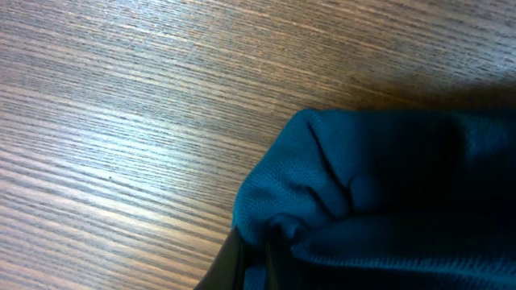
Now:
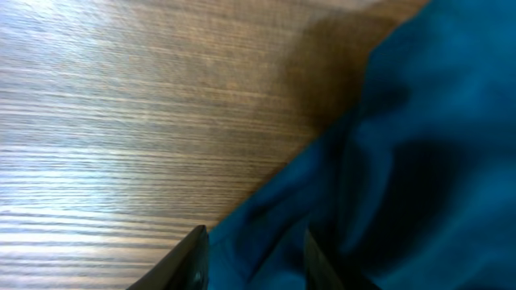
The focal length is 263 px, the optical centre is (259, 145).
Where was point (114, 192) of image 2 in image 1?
[215, 184]
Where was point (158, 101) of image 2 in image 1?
[292, 92]
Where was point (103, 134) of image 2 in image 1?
[221, 118]
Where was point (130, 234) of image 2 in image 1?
[219, 230]
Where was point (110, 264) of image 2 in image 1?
[192, 254]
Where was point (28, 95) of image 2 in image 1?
[157, 63]
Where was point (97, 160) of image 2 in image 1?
[207, 146]
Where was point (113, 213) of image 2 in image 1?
[208, 204]
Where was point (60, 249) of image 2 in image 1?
[150, 227]
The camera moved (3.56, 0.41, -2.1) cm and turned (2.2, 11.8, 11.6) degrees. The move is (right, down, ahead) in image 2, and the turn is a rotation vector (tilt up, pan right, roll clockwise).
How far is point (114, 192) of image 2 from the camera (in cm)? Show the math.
Same point in image 1: (215, 184)
Lens distortion: small
Without the rotation = (215, 184) rotated by (-2.2, -11.8, -11.6) degrees = (167, 211)
Parallax in x = 167 - 114 = 53 px
Pixels from centre = 167 - 259 = -92 px
Depth = (focal length · move right - pixels from centre · move ahead) / parallax = (263 · 3.56 - (-92) · (-2.1)) / 53 = (936.28 - 193.2) / 53 = 743.08 / 53 = 14.0 cm
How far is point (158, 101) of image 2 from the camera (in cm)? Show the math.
Same point in image 1: (292, 92)
Lens distortion: small
Without the rotation = (292, 92) rotated by (-2.2, -11.8, -11.6) degrees = (228, 102)
Parallax in x = 228 - 158 = 70 px
Pixels from centre = 228 - 259 = -31 px
Depth = (focal length · move right - pixels from centre · move ahead) / parallax = (263 · 3.56 - (-31) · (-2.1)) / 70 = (936.28 - 65.1) / 70 = 871.18 / 70 = 12.4 cm
